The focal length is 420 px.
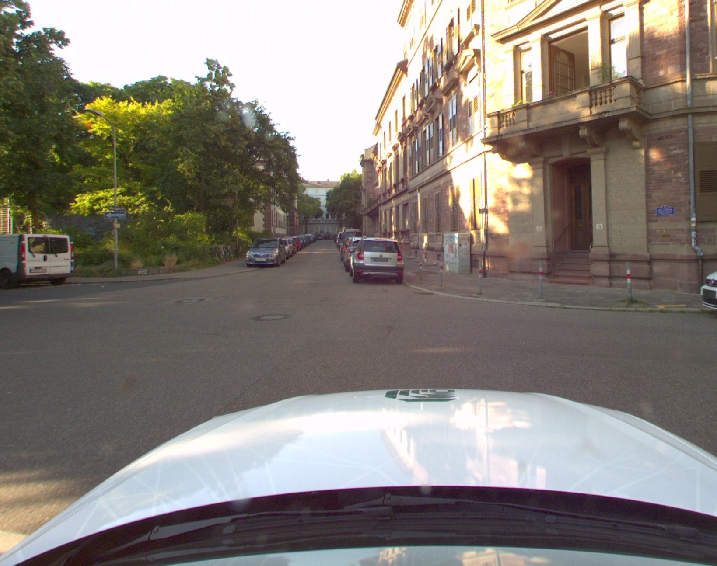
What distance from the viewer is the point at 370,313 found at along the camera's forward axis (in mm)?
8650

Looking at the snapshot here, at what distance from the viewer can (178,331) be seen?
7.73m

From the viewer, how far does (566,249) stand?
13.6 metres

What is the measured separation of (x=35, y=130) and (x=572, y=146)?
2425 cm

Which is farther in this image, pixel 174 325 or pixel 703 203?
pixel 703 203

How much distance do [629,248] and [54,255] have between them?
65.6 feet

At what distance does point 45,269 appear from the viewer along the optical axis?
57.0 ft

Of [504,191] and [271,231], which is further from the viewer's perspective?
[271,231]

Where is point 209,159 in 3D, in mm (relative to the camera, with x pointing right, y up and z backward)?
(-9800, 8336, -29451)

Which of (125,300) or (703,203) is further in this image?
(125,300)

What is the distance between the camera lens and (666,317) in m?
7.53

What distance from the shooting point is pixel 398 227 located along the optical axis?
34.5m

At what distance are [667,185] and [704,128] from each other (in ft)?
5.36

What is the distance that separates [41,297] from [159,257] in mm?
7709

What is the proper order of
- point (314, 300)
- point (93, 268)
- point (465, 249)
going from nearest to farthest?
1. point (314, 300)
2. point (465, 249)
3. point (93, 268)

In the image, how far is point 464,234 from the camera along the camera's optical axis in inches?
654

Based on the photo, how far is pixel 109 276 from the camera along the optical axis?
2018cm

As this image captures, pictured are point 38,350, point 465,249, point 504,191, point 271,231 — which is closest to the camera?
point 38,350

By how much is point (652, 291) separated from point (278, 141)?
2666 centimetres

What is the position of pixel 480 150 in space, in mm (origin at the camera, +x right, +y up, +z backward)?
(4552, 4814, -14790)

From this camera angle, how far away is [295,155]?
104 ft

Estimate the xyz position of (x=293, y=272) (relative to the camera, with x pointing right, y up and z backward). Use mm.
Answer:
(-2822, 544, -20298)

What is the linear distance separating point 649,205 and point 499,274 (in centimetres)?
539
